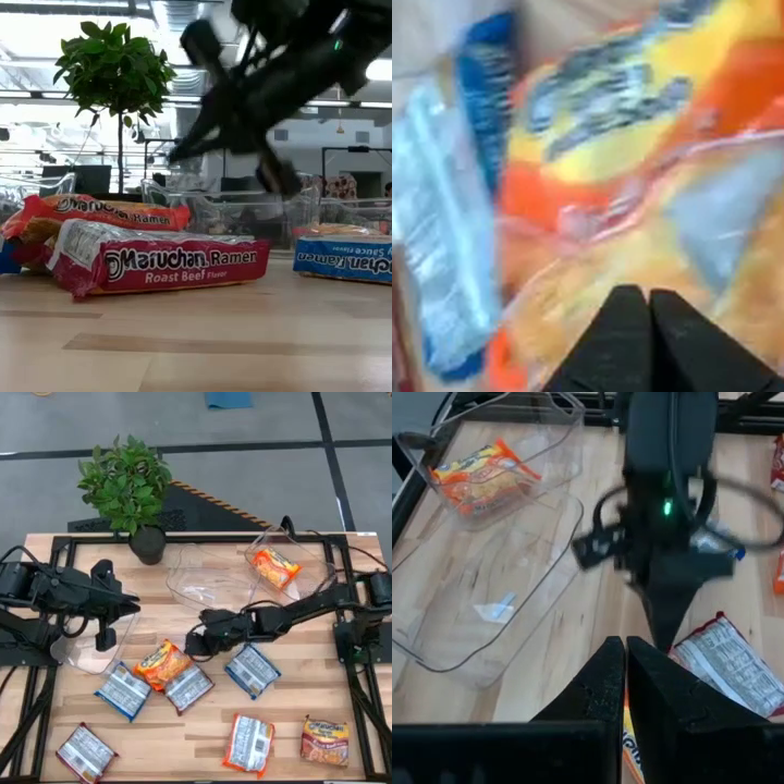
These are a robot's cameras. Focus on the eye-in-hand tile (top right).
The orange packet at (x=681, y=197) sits 15.6 centimeters from the camera.
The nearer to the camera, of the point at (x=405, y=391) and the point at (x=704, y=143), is the point at (x=704, y=143).
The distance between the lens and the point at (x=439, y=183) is 28.1 centimeters.
